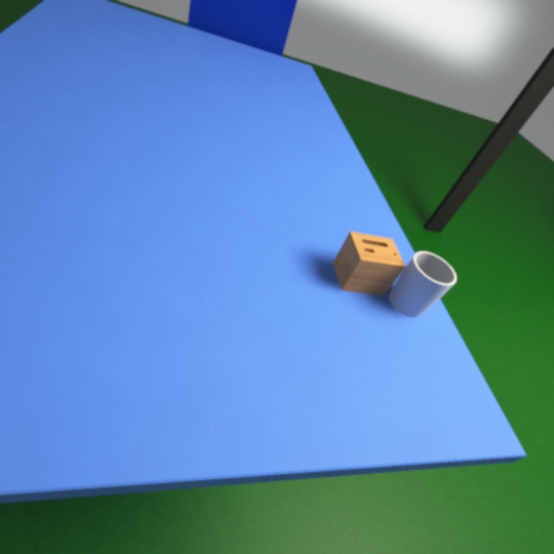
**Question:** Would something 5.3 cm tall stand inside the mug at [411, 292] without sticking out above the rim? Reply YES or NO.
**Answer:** YES

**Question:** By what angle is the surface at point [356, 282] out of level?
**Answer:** approximately 90 deg

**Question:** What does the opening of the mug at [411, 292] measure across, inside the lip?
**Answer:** approximately 6.9 cm

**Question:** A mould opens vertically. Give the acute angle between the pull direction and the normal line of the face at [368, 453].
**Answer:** approximately 0 deg

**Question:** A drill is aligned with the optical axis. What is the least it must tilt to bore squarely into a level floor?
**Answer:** approximately 47 deg

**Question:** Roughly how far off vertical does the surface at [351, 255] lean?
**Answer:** approximately 0 deg

